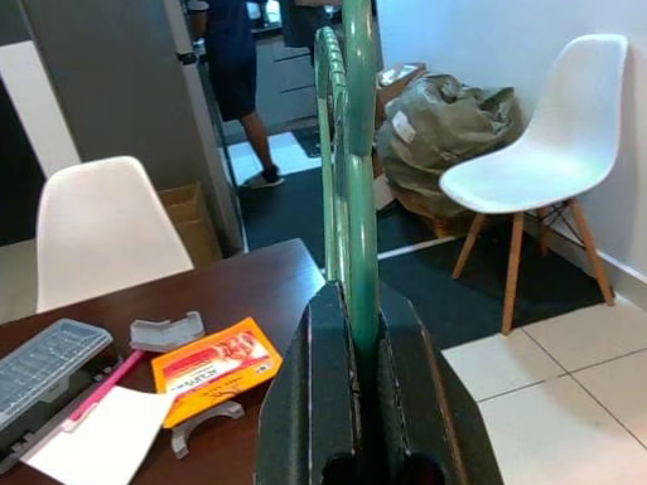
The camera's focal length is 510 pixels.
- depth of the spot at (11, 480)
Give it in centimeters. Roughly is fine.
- 46 cm.
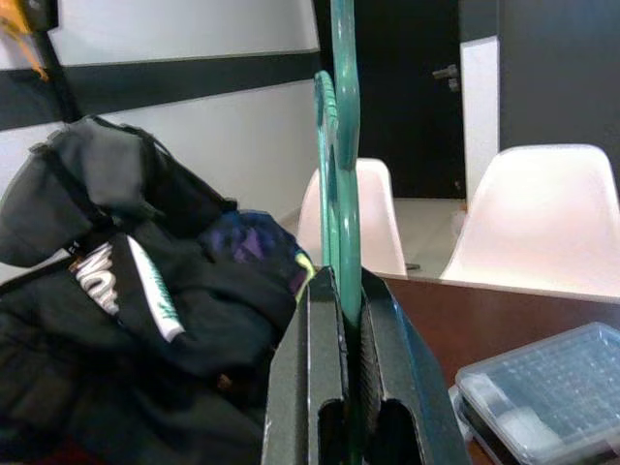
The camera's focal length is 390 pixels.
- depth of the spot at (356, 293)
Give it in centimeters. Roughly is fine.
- 8 cm.
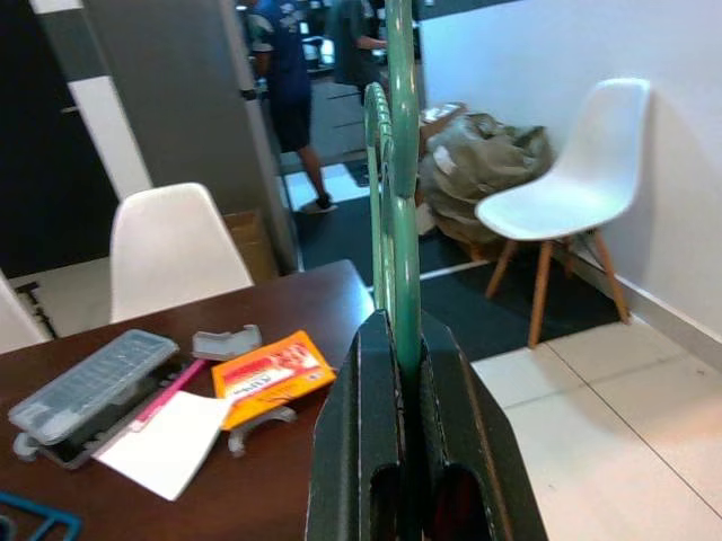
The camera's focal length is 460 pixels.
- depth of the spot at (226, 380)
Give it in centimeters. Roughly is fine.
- 53 cm.
